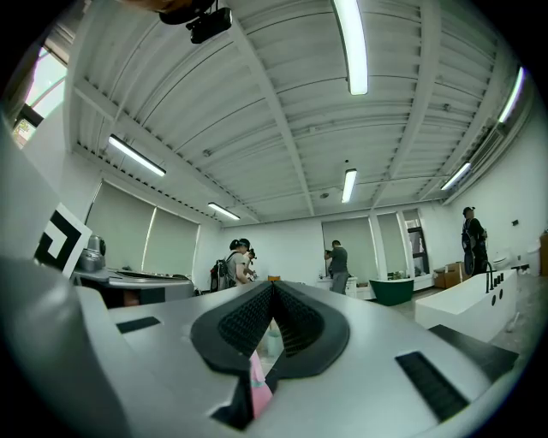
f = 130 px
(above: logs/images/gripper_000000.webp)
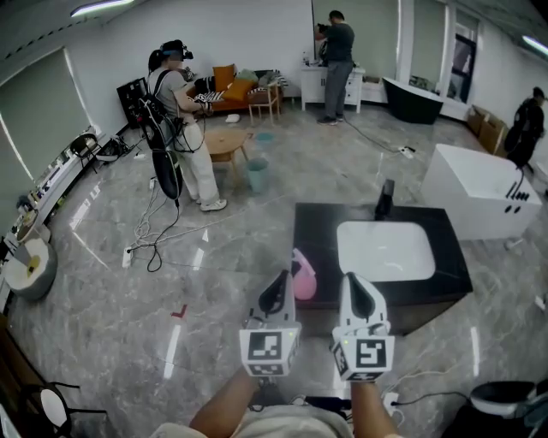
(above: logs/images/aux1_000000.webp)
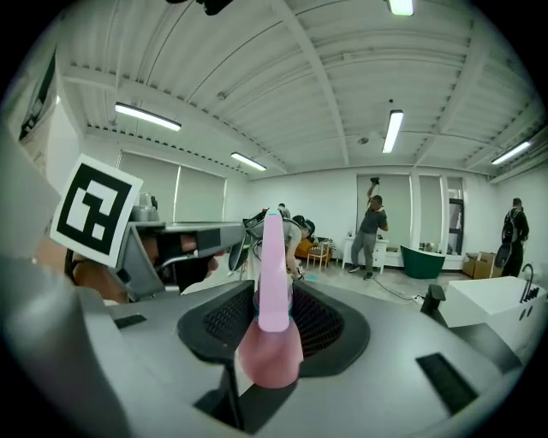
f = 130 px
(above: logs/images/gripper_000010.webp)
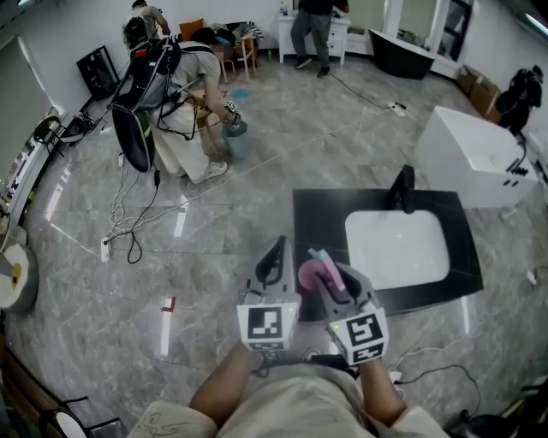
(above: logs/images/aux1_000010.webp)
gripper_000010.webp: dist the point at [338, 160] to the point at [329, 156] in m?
About 0.37 metres.
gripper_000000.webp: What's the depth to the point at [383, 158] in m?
About 1.84 metres.
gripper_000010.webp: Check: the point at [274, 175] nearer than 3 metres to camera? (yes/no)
No.
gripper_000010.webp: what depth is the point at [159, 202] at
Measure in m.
About 2.92 metres.
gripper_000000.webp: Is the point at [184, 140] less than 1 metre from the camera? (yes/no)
No.
